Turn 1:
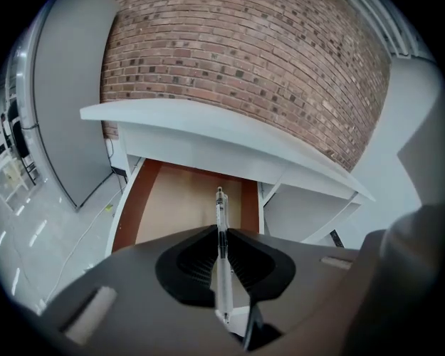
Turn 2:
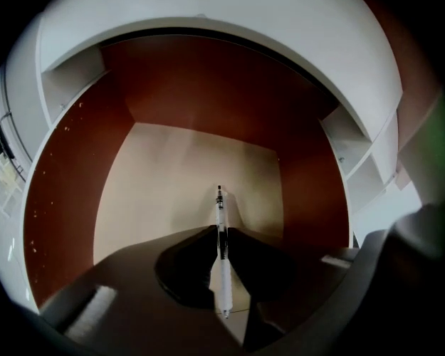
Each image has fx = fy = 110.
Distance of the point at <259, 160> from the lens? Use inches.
7.2 inches

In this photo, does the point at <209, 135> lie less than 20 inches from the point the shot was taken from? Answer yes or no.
Yes

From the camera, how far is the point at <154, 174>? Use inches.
5.2 inches

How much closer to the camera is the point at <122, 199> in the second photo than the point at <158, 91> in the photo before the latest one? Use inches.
15.5 inches

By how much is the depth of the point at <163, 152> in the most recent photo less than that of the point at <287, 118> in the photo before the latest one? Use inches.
18.7 inches

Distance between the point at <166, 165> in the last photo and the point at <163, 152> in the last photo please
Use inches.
0.8 inches

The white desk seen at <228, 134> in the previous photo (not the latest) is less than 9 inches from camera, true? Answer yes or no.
Yes

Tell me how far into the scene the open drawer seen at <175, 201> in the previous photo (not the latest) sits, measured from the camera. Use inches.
11.2 inches

